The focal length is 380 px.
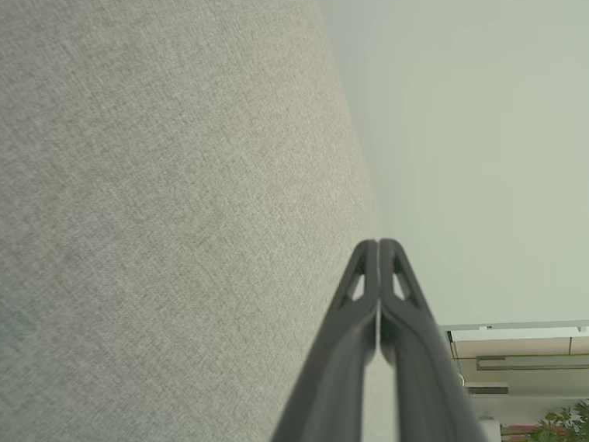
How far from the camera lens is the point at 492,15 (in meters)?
0.530

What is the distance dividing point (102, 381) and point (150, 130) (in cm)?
9.5

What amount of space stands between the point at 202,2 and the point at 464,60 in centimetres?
52.1

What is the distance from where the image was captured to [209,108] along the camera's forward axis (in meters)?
0.193

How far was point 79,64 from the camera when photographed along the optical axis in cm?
14.2

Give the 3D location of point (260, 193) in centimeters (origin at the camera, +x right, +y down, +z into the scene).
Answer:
(-1.8, -1.5, 22.3)

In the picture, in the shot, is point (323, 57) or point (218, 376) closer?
point (218, 376)

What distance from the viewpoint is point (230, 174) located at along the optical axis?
7.92 inches

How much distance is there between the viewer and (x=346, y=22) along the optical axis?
62.1 centimetres

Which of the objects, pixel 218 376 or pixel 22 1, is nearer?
pixel 22 1

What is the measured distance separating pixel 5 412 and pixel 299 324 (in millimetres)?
148

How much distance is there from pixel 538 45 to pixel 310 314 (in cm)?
55.7

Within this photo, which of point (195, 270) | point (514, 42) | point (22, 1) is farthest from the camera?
point (514, 42)

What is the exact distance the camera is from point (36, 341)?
0.430 ft

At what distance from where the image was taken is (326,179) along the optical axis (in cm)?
31.6

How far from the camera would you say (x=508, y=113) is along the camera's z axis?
1.964 ft

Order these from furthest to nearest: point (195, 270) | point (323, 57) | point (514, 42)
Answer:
point (514, 42) > point (323, 57) > point (195, 270)

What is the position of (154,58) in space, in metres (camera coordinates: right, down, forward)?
(-0.056, -0.066, 0.167)

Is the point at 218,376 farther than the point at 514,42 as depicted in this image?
No

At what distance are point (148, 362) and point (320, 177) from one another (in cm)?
18.8

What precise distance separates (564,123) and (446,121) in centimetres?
19.6

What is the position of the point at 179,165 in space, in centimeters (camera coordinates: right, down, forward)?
(-4.8, -2.3, 17.3)

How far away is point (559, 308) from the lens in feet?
2.533
